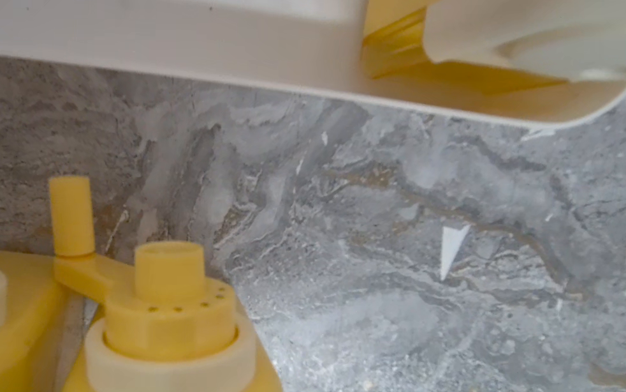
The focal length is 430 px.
### Tell me the distance between the spot at <166, 186> and the desk at pixel <532, 340>. (Unit: m)
Approx. 0.154 m.

### Tell me the distance between the spot at <218, 189> and the spot at <182, 68>. (Unit: m)
Approx. 0.037 m.

### Tell me the distance between the spot at <350, 0> and the spot at <27, 90>. (Unit: m)
Approx. 0.102 m.

### Tell me the distance between the spot at <70, 160> and the spot at <198, 221>. (Unit: m)
Approx. 0.045 m.

### What distance is the desk at pixel <532, 340> from the camera at, in m?
Approx. 0.190 m.

### Looking at this photo, what's the depth of the spot at <27, 90>, in m?
Approx. 0.120 m.

